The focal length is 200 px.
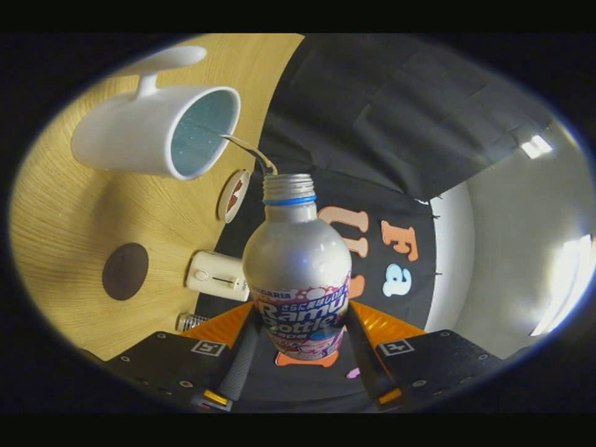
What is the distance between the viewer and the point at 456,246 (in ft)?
4.598

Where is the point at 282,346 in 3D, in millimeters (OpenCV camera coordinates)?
(-11, 101, 121)

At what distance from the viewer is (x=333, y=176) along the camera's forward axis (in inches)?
43.19

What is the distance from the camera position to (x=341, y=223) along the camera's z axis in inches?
40.53

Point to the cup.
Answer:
(156, 131)

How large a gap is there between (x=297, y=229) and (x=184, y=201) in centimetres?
30.6

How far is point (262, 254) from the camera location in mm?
100

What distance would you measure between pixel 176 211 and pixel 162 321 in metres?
0.289

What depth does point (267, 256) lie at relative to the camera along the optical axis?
9.8cm

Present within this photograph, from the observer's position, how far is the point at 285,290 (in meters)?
0.096

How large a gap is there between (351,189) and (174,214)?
963mm

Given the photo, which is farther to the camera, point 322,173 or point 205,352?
point 322,173

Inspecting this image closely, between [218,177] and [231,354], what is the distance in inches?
18.43

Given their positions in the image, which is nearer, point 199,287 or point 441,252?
point 199,287

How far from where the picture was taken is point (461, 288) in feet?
4.301

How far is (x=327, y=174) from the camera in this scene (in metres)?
1.093

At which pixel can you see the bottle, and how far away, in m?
(298,272), 0.094 m

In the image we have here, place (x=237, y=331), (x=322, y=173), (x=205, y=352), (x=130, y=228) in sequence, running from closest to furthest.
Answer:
(x=205, y=352) → (x=237, y=331) → (x=130, y=228) → (x=322, y=173)

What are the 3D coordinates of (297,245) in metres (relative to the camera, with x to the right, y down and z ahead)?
(0.000, 0.012, 0.097)

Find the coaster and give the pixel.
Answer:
(126,272)
